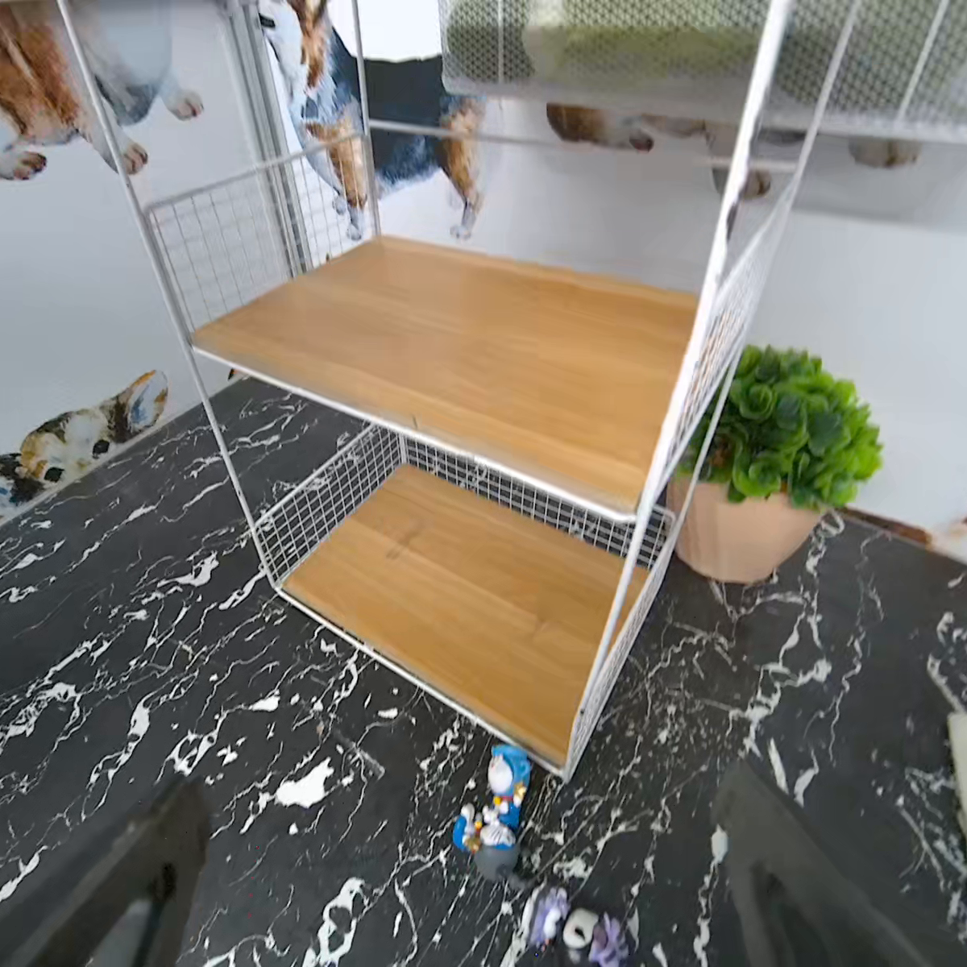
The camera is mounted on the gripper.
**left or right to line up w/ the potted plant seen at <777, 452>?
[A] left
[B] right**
[B]

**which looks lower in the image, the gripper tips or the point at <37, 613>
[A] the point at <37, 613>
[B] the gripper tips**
[B]

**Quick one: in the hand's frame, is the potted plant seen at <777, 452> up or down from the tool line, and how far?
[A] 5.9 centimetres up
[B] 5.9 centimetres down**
[B]

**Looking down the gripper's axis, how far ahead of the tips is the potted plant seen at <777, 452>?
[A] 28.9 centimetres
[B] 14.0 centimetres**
[A]

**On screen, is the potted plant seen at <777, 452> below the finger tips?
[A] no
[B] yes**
[A]

